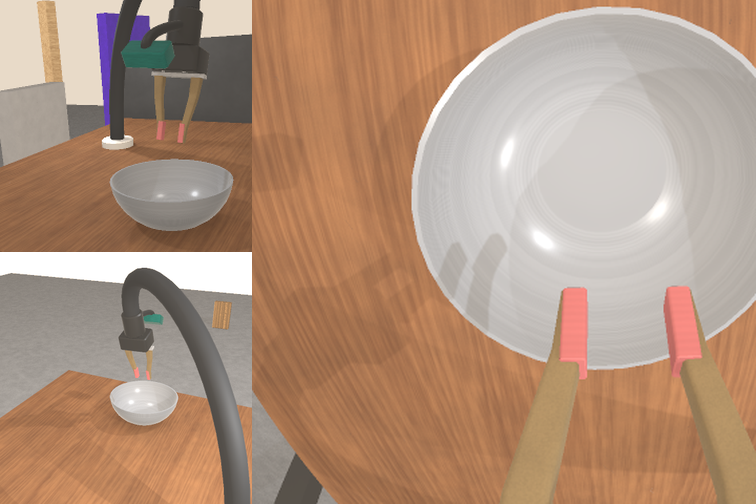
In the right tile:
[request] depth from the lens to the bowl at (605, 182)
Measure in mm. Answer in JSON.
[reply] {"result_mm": 257}
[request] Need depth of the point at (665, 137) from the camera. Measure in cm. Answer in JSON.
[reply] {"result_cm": 23.7}
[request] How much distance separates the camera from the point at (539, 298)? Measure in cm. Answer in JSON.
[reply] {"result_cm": 26.8}
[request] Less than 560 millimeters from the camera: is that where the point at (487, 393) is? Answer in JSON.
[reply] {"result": true}
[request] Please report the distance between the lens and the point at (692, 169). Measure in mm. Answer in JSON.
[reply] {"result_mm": 240}
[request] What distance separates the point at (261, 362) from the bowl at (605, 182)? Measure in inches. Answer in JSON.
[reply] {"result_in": 14.6}
